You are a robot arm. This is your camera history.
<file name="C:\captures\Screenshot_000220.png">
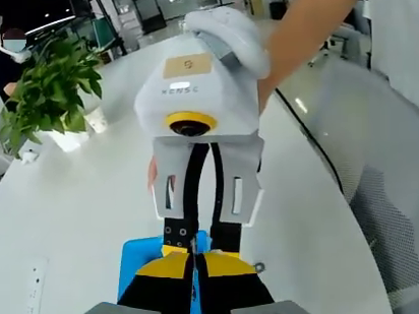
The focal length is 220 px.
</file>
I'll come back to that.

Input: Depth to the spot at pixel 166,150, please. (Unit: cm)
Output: 16.2 cm
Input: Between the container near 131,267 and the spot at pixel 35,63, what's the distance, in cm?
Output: 60.0 cm
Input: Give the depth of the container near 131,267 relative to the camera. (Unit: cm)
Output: 25.4 cm
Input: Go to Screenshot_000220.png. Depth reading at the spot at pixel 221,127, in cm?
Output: 12.1 cm
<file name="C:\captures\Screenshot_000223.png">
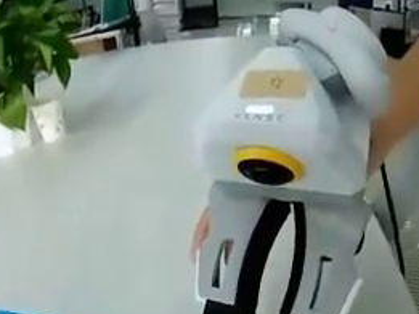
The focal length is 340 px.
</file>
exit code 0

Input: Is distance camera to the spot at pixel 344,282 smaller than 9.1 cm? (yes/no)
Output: no
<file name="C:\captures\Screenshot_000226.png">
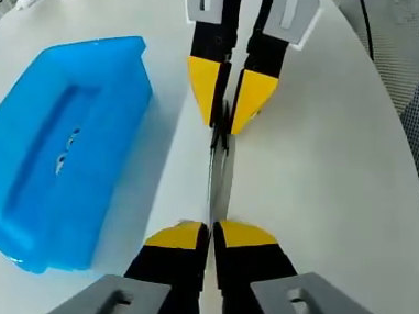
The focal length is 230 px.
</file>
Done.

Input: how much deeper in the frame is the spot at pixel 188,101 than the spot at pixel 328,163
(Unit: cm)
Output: 4.0 cm
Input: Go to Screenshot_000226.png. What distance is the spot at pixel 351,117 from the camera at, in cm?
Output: 15.8 cm
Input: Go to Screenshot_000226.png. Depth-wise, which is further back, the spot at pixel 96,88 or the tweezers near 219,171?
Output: the spot at pixel 96,88
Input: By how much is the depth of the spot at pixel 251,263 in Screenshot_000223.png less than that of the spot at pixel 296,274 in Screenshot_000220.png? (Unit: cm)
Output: 6.7 cm
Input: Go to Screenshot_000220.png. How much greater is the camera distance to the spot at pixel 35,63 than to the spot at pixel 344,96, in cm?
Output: 10.9 cm
